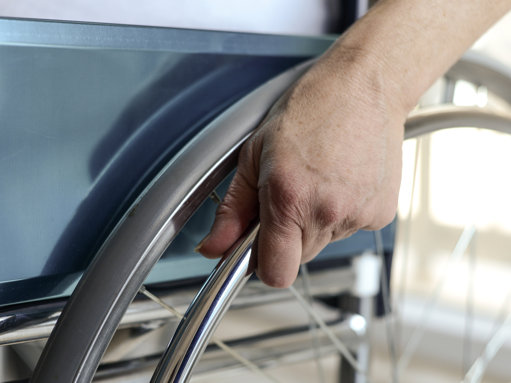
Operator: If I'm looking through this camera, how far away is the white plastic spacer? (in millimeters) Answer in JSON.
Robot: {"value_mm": 467}
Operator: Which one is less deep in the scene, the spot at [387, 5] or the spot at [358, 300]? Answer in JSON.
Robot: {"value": "spot at [387, 5]"}
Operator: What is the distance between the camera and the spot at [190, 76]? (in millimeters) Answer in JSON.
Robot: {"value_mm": 335}
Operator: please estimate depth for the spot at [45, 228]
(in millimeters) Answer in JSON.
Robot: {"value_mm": 313}
